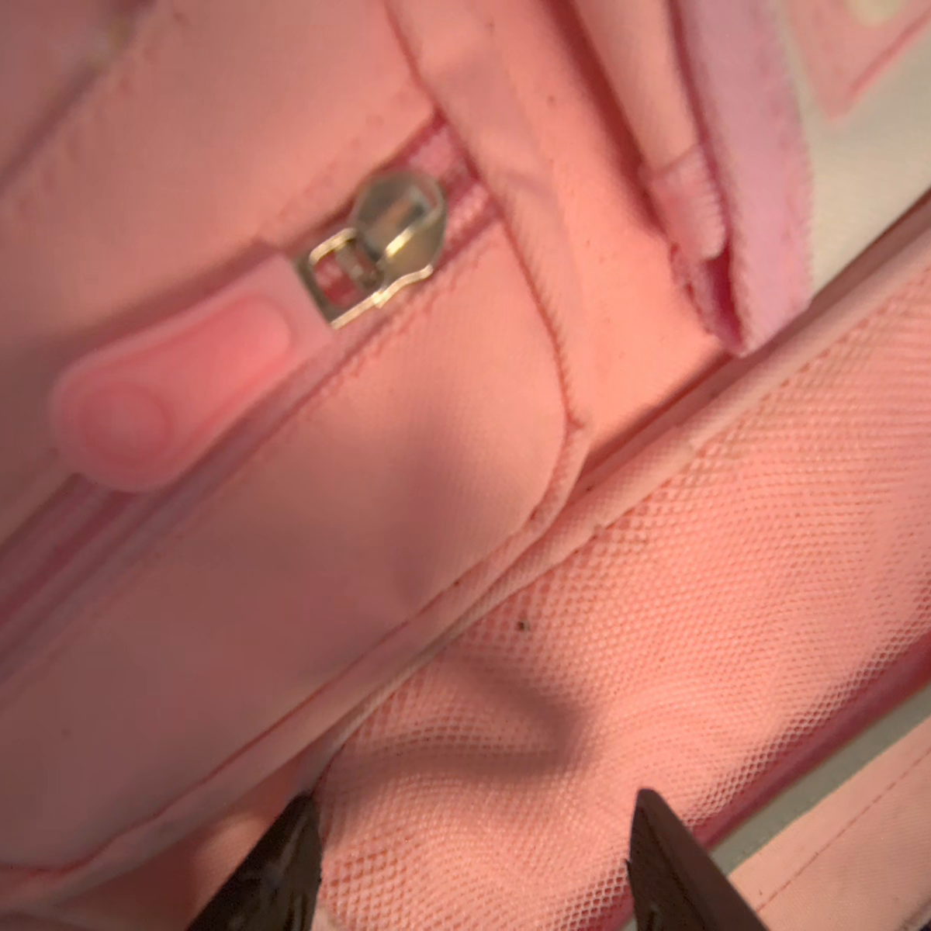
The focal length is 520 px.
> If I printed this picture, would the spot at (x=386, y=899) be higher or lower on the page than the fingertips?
Lower
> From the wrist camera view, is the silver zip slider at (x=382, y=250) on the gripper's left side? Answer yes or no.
Yes
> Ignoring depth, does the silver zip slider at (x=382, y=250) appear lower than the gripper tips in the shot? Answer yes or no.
No
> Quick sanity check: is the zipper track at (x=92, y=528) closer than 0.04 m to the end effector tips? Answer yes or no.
No
